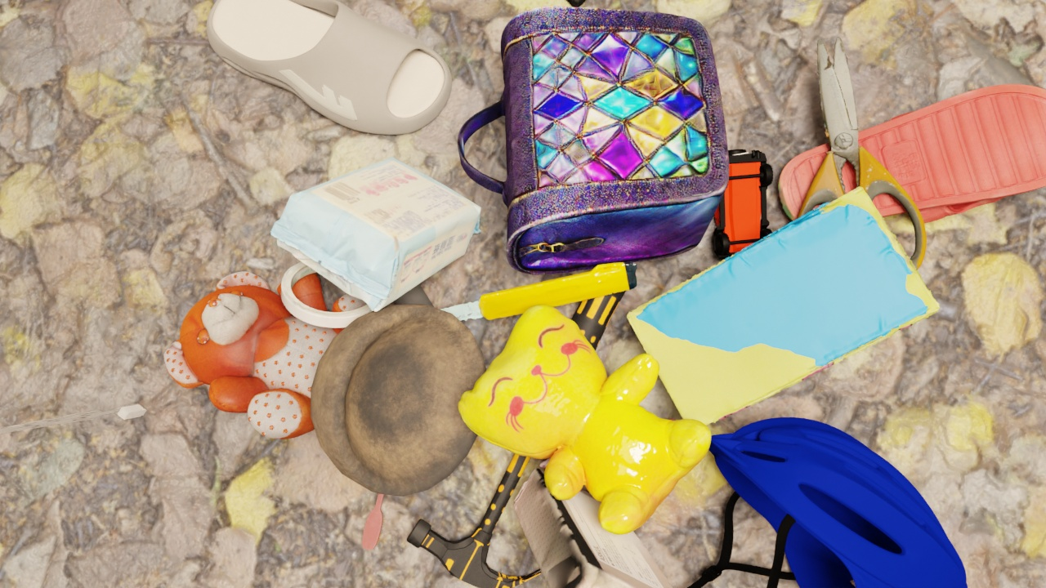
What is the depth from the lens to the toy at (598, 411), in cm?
61.8
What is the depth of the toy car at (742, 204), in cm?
69.3
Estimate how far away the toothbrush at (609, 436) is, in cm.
67.3
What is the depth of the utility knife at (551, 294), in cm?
68.0
